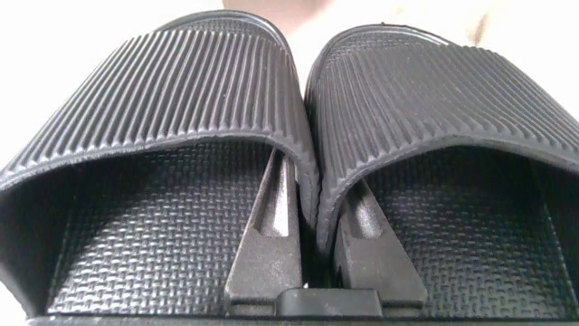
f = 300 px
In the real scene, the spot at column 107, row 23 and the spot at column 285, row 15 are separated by 24.3 centimeters, point to point.
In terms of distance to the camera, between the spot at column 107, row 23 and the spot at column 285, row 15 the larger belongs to the spot at column 285, row 15.
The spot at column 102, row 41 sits 41.2 centimeters from the camera.
